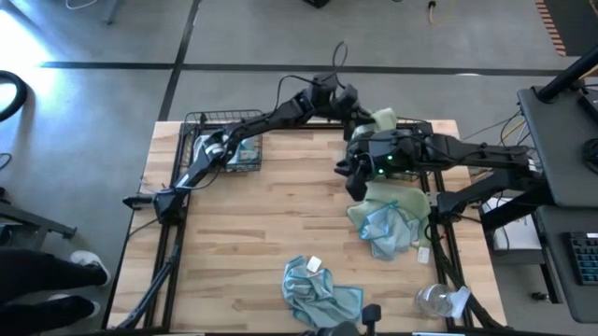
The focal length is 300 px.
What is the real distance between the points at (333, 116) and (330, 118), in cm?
1.1
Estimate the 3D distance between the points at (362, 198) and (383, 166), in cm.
8.6
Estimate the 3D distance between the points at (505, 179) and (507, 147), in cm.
12.9
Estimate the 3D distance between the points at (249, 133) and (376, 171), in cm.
34.2
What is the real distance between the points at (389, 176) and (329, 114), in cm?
26.8
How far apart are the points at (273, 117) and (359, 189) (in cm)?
31.7
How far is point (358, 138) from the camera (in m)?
0.672
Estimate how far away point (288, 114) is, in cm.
81.6
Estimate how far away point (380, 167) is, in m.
0.673
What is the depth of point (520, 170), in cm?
63.5
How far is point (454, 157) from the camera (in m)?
0.589
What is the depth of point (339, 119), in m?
0.861
